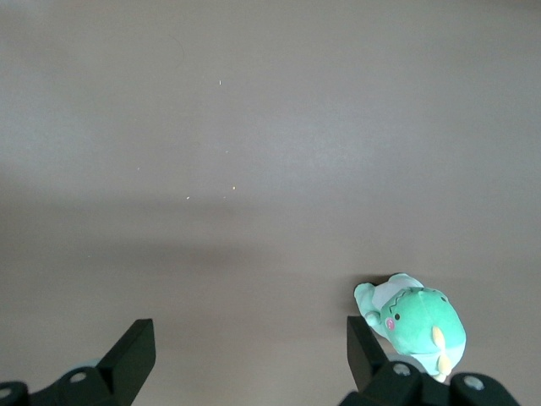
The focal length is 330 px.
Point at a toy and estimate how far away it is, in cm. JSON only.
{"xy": [414, 325], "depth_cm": 41.6}
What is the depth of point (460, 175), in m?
0.57
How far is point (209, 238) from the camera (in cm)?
57.5
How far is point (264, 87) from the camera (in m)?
0.55
